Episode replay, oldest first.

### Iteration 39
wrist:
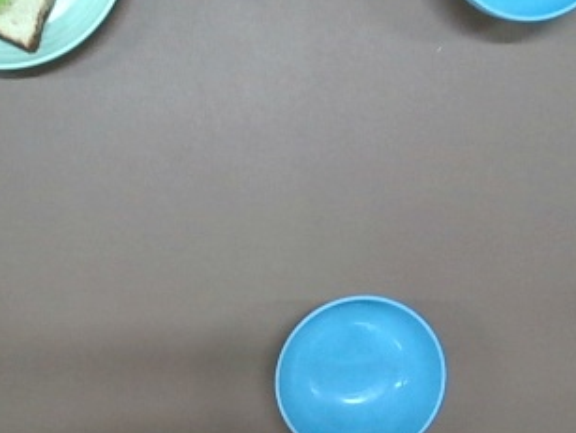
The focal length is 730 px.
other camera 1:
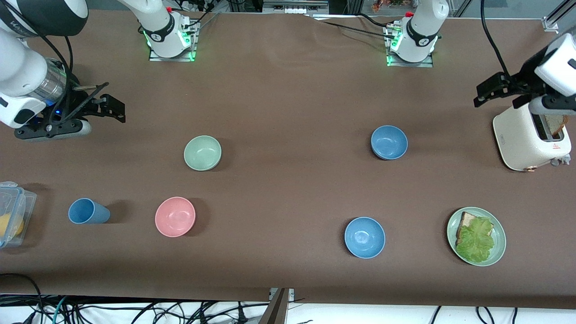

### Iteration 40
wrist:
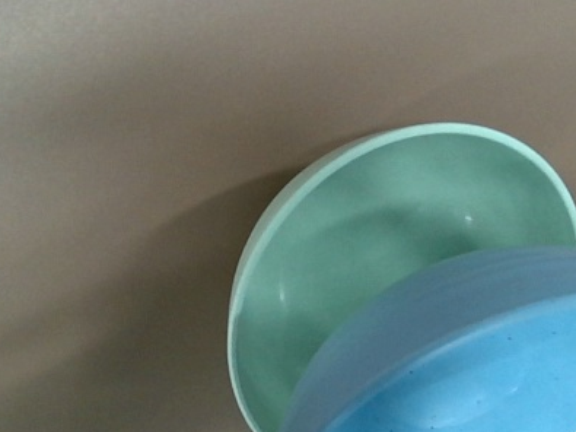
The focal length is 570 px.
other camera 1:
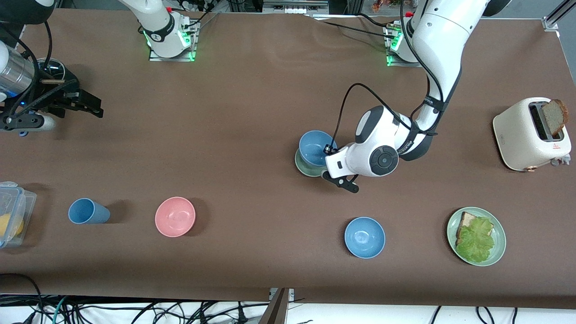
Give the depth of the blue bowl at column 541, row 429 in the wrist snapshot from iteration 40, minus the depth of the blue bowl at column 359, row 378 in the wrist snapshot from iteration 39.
-0.436 m

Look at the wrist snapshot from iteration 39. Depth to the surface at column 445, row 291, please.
Around 0.616 m

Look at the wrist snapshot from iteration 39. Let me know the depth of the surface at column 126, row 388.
Around 0.599 m

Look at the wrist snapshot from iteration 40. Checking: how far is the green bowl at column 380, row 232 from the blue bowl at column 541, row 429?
Around 0.097 m

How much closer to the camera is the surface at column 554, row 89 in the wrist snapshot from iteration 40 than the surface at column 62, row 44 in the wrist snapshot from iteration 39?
0.327 m

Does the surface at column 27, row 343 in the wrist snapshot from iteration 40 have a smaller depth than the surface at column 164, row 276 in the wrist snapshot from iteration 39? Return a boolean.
True

